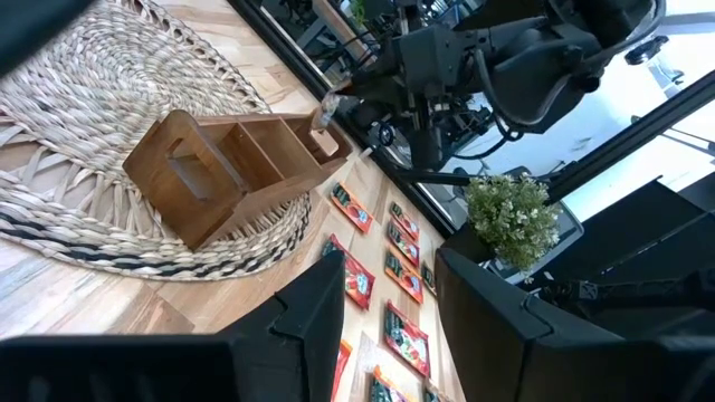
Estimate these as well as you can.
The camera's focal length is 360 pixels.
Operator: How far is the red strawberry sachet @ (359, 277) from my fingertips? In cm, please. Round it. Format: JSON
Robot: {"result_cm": 30}
